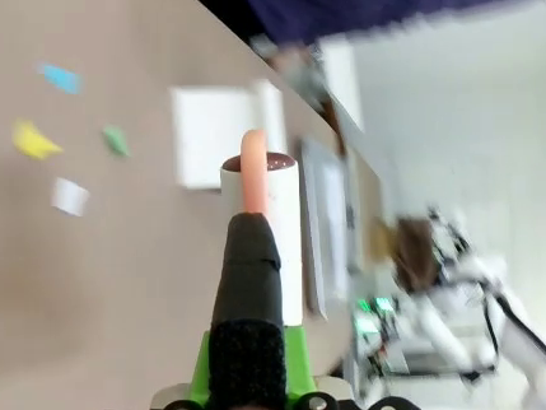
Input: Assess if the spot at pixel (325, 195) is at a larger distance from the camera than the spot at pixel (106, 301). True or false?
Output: True
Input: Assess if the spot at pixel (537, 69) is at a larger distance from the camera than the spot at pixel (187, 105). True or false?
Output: True
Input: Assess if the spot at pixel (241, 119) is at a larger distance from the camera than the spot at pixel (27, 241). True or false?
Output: True
